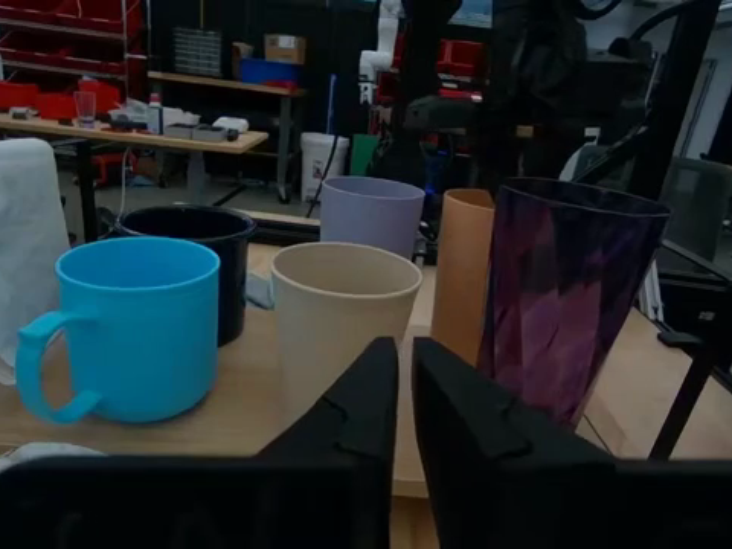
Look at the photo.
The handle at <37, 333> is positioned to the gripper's left.
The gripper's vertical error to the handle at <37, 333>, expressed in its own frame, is 1.8 inches down.
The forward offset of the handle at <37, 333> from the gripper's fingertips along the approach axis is 4.3 inches.
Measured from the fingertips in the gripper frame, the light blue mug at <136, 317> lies 5.1 inches left, 2.0 inches down and 5.3 inches forward.
